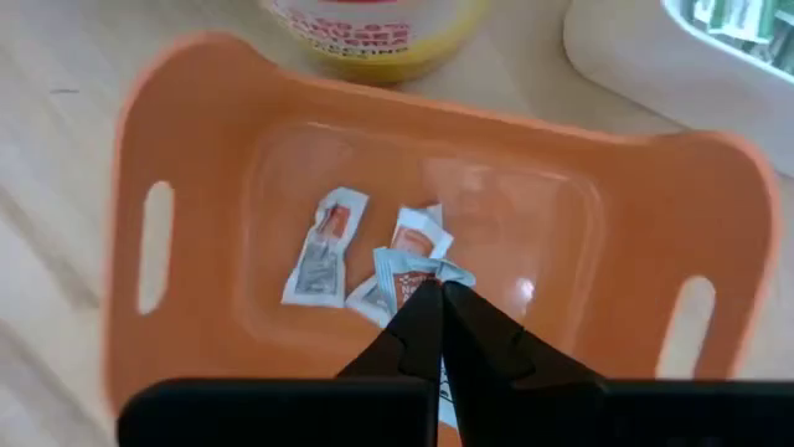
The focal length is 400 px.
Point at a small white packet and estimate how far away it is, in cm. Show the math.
Position in the image: (315, 283)
Edge pixels: (311, 305), (339, 187)
Size in pixels = √((339 − 311)² + (305 − 187)²) = 121 px
Real size ≈ 6.0 cm
Distance = focal length × real size / size in pixels = 400 × 6.0 / 121 = 19.8 cm
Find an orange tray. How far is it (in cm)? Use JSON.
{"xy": [591, 216], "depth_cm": 19.8}
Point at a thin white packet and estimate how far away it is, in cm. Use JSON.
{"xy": [419, 236], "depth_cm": 19.5}
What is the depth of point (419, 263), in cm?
19.6
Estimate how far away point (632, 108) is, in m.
0.191
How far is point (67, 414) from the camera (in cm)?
21.0
